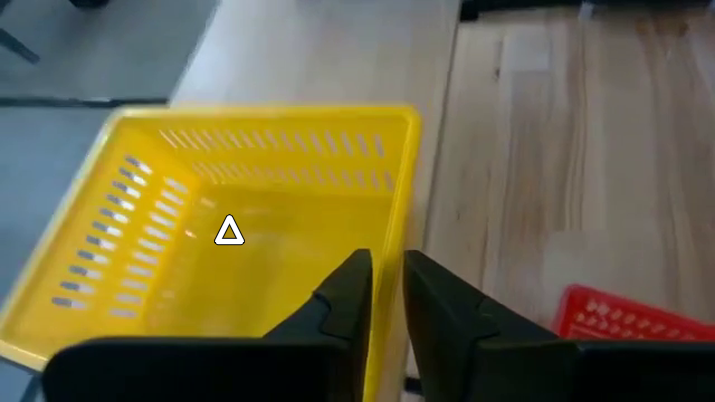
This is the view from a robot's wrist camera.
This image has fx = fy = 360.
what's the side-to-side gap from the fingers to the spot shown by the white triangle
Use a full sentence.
Laterally, the spot shown by the white triangle lies away from the gripper tips by 8.0 cm to the left.
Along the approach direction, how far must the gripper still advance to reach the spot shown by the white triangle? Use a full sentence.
Ignoring sideways offset, the spot shown by the white triangle is ahead of the fingertips along the gripper's pointing direction by 8.0 cm.
